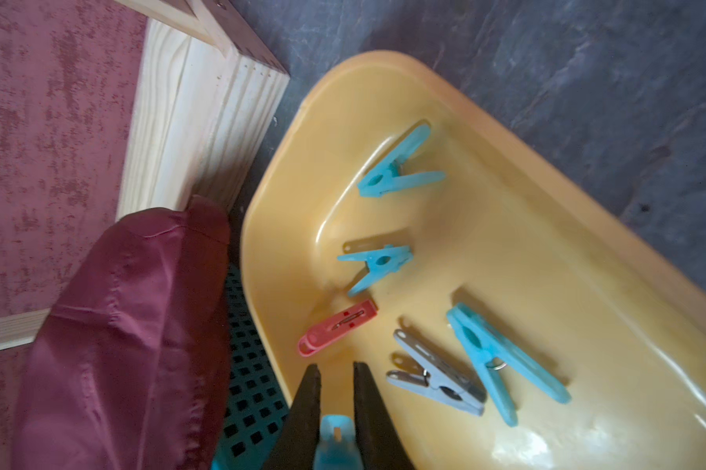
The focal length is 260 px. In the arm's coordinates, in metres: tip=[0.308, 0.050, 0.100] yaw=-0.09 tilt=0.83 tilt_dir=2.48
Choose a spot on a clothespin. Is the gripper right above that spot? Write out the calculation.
Clothespin: at (335, 441)
Going straight down, the gripper lands at: (434, 315)
Offset right in the picture ≈ 0.017 m (measured parallel to the ground, though from here the point appears left of the landing spot)
Offset up in the picture ≈ 0.001 m
Picture right, in the arm's axes = (cos(yaw), sin(yaw)) = (cos(-0.09), sin(-0.09)) = (0.996, -0.090)
Picture up, in the arm's axes = (-sin(yaw), cos(yaw)) = (0.090, 0.996)
Move = offset right · picture right + offset up · picture up = 0.017 · (0.996, -0.090) + 0.001 · (0.090, 0.996) = (0.017, -0.001) m
Goal = tip + move = (0.308, 0.050) + (0.017, -0.001) = (0.325, 0.049) m
Length of the move = √(0.017² + (-0.001)²) = 0.017 m
Lined up (within 0.02 m)? 0.017 < 0.02, so yes
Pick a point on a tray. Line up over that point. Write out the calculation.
Tray: at (573, 264)
Going straight down, the gripper lands at: (434, 315)
Offset right in the picture ≈ 0.061 m
Offset up in the picture ≈ 0.037 m
Picture right, in the arm's axes = (cos(yaw), sin(yaw)) = (cos(-0.09), sin(-0.09)) = (0.996, -0.090)
Picture up, in the arm's axes = (-sin(yaw), cos(yaw)) = (0.090, 0.996)
Move = offset right · picture right + offset up · picture up = 0.061 · (0.996, -0.090) + 0.037 · (0.090, 0.996) = (0.064, 0.031) m
Goal = tip + move = (0.308, 0.050) + (0.064, 0.031) = (0.372, 0.081) m
Length of the move = √(0.064² + 0.031²) = 0.071 m
Lined up already (within 0.02 m)? 0.071 ≥ 0.02, so no
